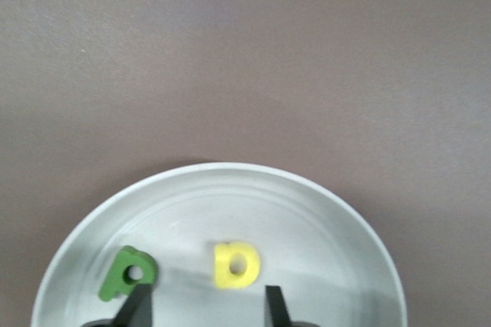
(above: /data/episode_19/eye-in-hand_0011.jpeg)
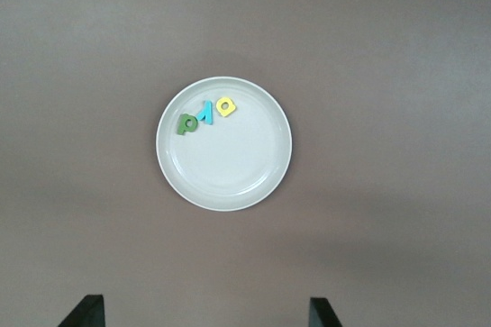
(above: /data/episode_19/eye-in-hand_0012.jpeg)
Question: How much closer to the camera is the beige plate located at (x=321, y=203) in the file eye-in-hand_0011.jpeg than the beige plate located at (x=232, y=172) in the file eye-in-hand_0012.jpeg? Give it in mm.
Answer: 358 mm.

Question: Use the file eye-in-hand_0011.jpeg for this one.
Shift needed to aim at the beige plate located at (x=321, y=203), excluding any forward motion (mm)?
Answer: 57 mm right, then 44 mm up.

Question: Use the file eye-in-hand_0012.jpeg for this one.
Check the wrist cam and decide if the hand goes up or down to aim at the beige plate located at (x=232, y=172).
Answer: Up.

